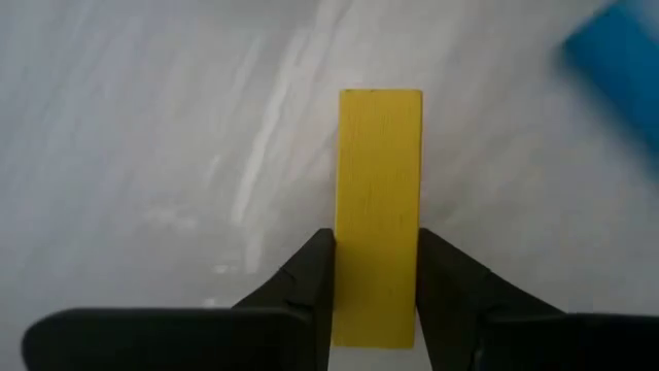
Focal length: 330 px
**How wide does the long yellow plastic bar block measure?
(A) 22mm
(B) 42mm**
(A)

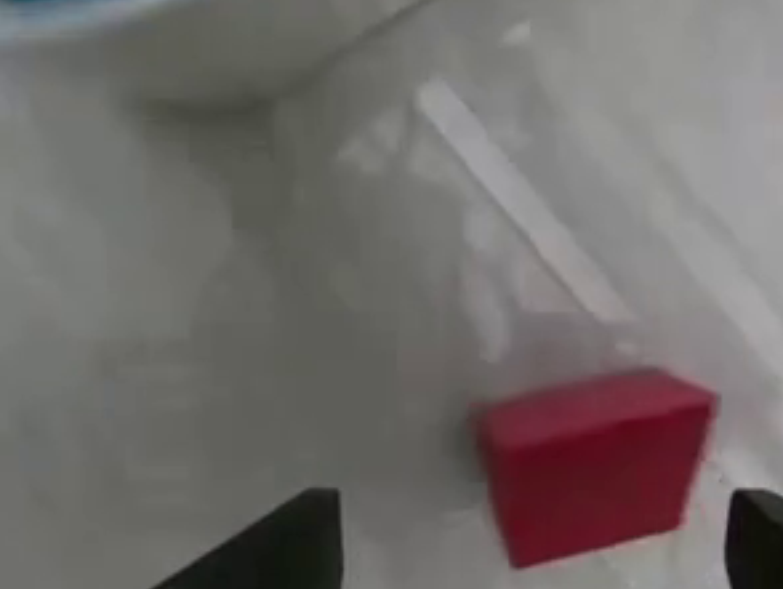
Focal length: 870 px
**How wide does the red block measure?
(A) 34mm
(B) 55mm**
(A)

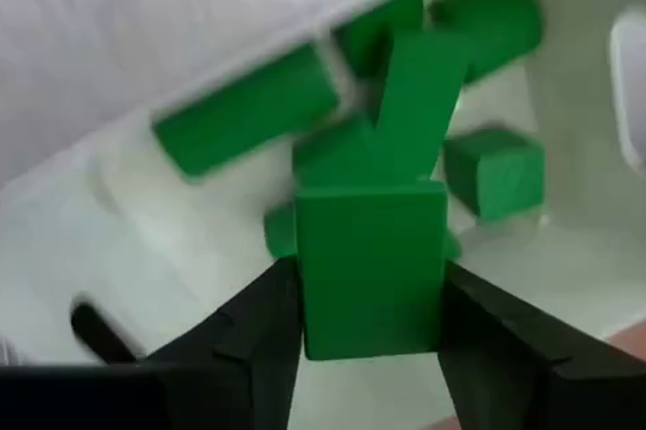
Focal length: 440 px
**How wide does the green block located at x=280, y=98 measure?
(A) 22mm
(B) 11mm
(C) 43mm
(D) 6mm**
(A)

